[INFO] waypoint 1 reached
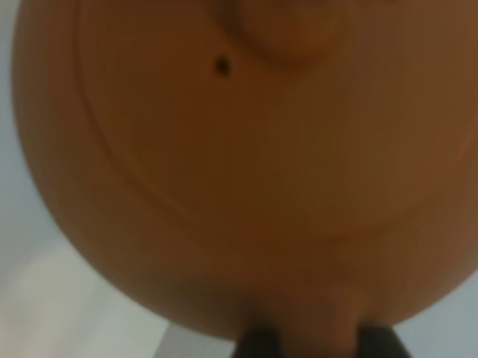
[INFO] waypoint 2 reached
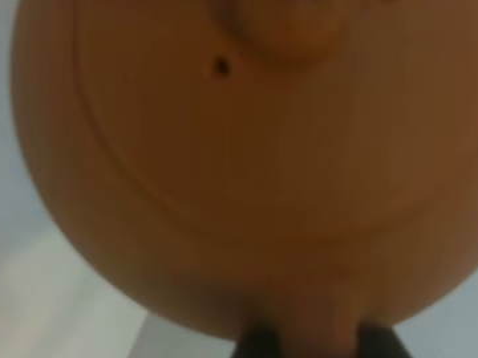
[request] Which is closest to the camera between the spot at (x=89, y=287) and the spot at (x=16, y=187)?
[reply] the spot at (x=16, y=187)
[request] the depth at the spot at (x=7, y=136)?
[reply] approximately 24.5 cm
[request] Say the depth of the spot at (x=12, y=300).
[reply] approximately 27.8 cm
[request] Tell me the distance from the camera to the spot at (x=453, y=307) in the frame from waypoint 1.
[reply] approximately 34.4 cm
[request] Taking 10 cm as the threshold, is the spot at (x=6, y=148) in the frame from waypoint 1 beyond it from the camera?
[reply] yes
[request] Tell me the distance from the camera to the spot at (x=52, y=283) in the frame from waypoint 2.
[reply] approximately 29.2 cm
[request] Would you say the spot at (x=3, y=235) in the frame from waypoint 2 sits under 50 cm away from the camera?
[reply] yes
